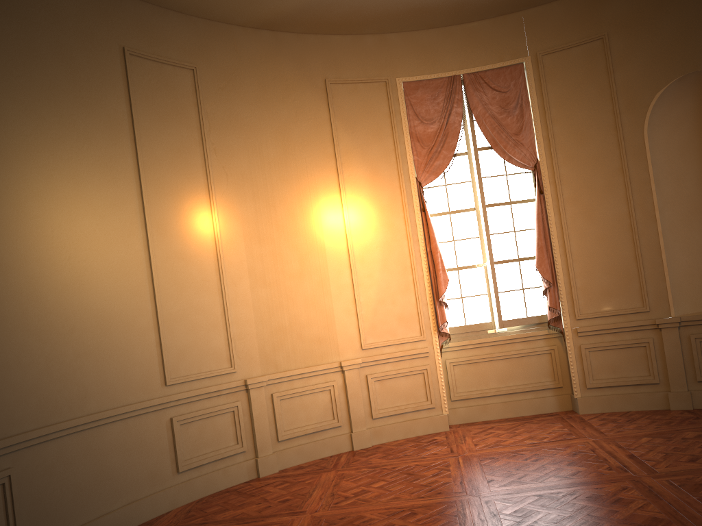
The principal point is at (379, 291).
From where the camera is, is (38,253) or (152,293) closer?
(38,253)

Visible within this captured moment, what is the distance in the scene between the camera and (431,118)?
6477mm

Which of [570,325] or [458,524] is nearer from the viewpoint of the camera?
[458,524]

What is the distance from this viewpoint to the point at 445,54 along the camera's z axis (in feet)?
21.4

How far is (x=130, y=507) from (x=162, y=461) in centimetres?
43

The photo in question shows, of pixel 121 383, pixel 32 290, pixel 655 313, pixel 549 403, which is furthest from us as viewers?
pixel 549 403

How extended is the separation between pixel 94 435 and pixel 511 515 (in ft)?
9.56

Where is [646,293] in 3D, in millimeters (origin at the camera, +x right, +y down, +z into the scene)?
(2623, 24, 5972)

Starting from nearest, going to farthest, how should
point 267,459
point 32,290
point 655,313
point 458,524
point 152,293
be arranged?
point 458,524
point 32,290
point 152,293
point 267,459
point 655,313

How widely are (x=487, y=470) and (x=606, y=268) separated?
8.63 ft

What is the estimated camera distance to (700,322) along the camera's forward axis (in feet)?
18.8

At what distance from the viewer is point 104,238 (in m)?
4.64

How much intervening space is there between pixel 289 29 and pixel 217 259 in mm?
2501

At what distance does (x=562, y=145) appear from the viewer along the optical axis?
6.28 metres

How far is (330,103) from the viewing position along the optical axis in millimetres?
6260

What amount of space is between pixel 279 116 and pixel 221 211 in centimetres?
120

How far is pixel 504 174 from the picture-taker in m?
6.58

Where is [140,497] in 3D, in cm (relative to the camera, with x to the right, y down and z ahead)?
(-180, 157, 461)

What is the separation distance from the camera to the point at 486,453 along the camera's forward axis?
522cm

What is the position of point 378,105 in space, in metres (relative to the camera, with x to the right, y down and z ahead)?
(0.00, -1.96, 6.43)

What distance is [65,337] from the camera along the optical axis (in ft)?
13.8

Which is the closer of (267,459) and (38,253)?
(38,253)

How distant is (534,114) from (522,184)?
73 cm
